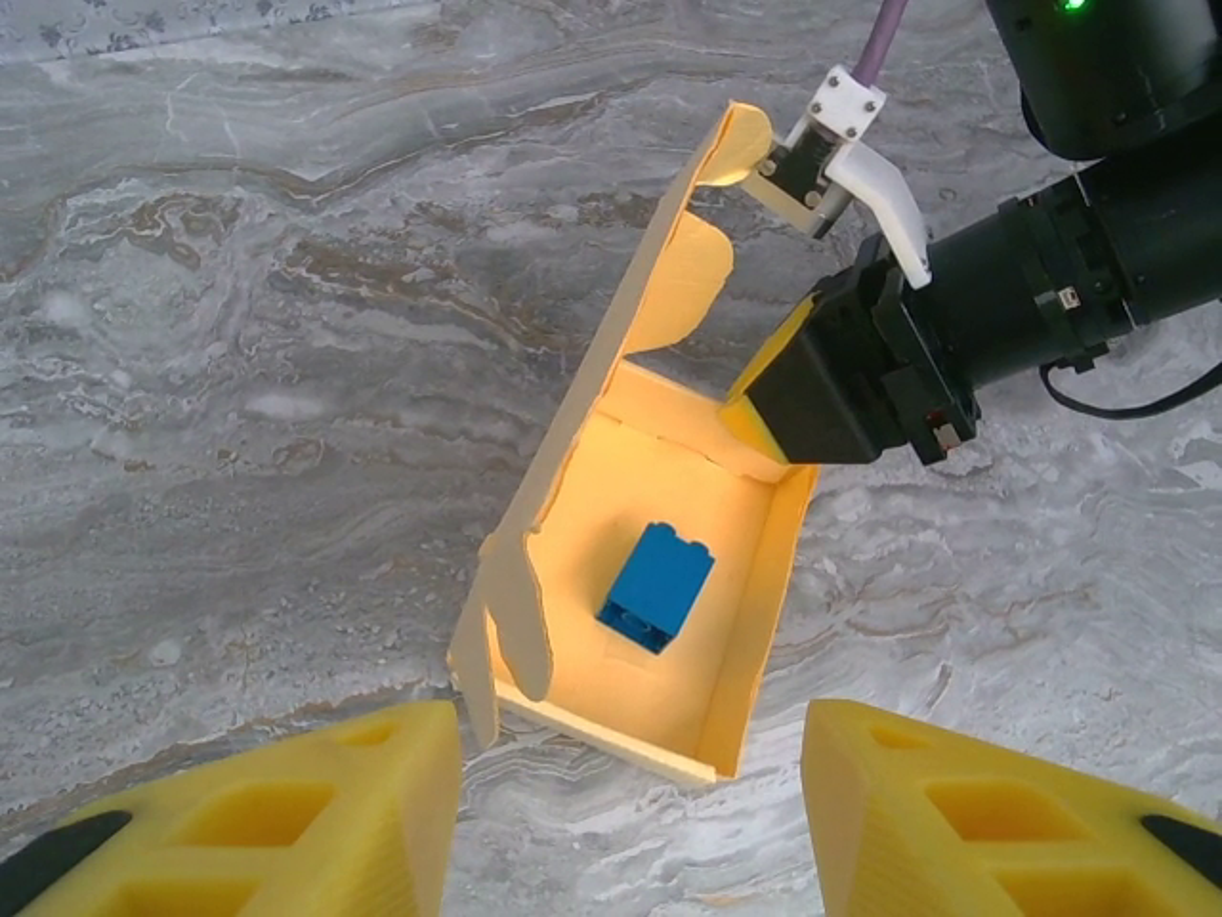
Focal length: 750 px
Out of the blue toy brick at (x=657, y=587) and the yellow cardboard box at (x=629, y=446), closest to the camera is the blue toy brick.
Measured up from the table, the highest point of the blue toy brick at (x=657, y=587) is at 0.036 m.
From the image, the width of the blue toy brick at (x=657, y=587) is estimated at 0.031 m.
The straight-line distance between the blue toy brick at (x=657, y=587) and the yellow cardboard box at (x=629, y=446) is 0.084 m.
